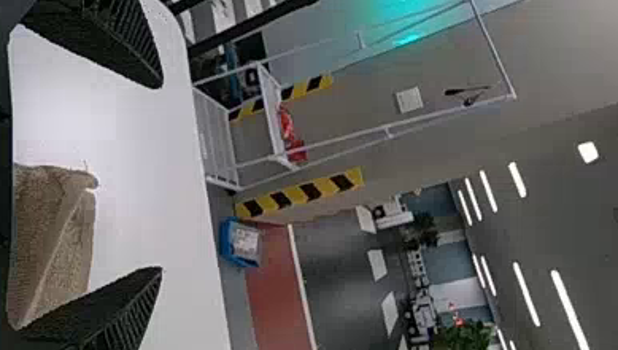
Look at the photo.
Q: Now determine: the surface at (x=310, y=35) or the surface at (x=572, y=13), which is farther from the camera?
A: the surface at (x=310, y=35)
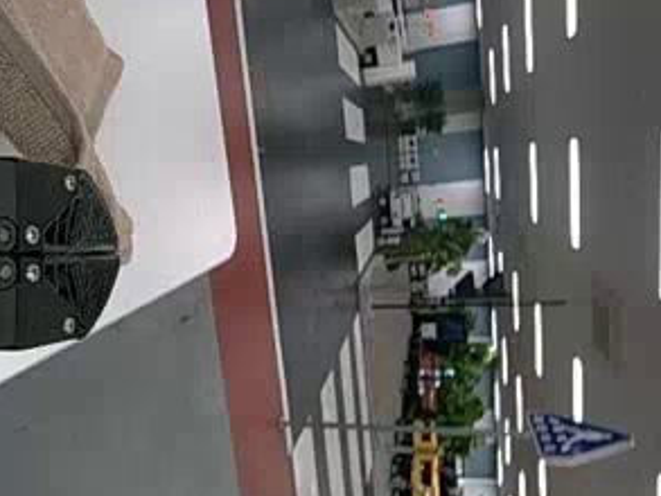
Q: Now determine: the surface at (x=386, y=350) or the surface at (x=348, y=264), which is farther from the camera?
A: the surface at (x=386, y=350)
